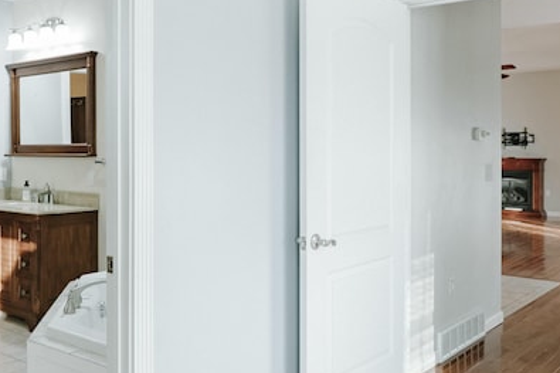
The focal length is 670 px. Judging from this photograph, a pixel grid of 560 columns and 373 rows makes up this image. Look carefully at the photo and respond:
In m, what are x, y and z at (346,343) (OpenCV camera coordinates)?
(0.29, 0.70, 3.03)

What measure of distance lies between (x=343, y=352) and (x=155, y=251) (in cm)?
116

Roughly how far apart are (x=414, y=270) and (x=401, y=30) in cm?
141

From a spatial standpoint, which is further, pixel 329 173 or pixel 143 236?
pixel 329 173

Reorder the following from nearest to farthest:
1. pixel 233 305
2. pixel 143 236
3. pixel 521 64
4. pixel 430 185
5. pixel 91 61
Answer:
pixel 143 236 < pixel 233 305 < pixel 430 185 < pixel 91 61 < pixel 521 64

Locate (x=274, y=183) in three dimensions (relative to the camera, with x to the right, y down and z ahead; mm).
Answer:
(-26, -12, 2815)

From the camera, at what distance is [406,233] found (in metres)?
3.46

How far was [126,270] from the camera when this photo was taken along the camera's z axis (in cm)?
216

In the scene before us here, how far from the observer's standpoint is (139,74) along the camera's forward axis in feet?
7.01

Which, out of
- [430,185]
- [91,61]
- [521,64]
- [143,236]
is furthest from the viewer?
[521,64]

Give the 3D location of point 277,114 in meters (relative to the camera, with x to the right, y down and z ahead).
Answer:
(-0.01, -0.30, 2.82)

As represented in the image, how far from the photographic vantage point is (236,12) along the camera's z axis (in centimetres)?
257

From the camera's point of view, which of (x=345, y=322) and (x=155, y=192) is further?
(x=345, y=322)

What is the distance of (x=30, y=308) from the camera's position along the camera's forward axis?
4.78 metres

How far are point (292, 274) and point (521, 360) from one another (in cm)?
212

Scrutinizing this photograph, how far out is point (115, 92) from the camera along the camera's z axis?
2.15 meters

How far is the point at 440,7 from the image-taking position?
4307 millimetres

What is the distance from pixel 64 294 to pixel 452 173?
2.62m

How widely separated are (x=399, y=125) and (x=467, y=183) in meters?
1.52

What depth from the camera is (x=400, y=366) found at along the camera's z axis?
346 cm

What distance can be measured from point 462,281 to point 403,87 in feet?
5.82

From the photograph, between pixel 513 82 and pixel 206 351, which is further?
pixel 513 82

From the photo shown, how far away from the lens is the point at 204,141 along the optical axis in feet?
8.05
